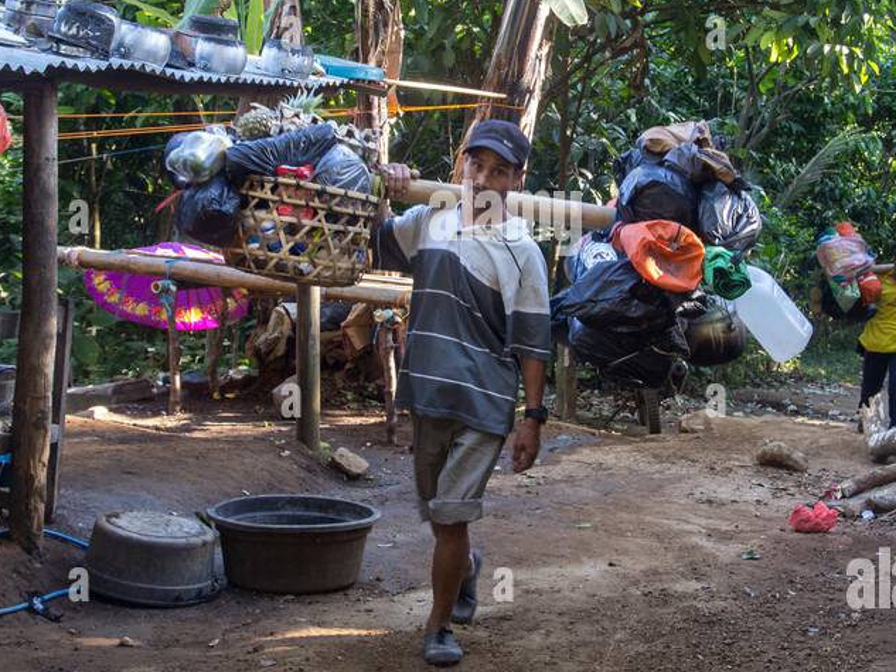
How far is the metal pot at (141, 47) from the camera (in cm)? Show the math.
Edges: (113, 40), (172, 50)
Physical size ≈ 28.1 cm
Size in the image = √((172 − 113)² + (50 − 40)²) = 60 px
Focal length ≈ 1440 px
Distance = focal length × physical size ÷ size in the image = 1440 × 28.1 ÷ 60 = 674.4 cm
